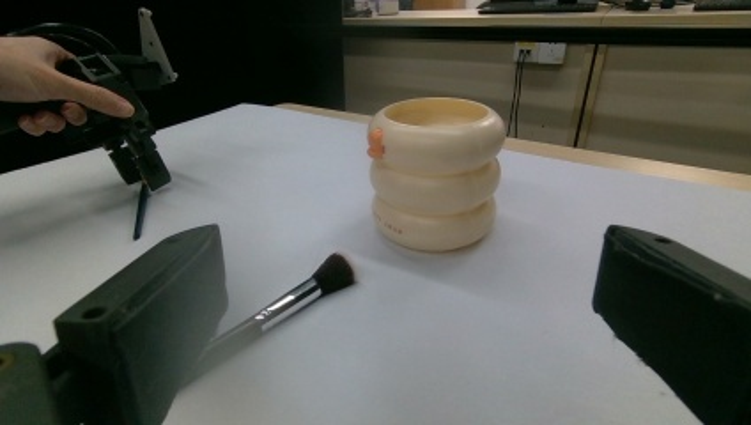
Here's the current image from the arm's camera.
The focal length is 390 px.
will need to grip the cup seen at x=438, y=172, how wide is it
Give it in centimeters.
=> 9.5
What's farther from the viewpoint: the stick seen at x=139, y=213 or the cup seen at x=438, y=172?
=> stick
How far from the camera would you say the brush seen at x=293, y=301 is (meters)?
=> 0.247
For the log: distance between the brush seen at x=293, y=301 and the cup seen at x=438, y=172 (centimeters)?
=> 12.8
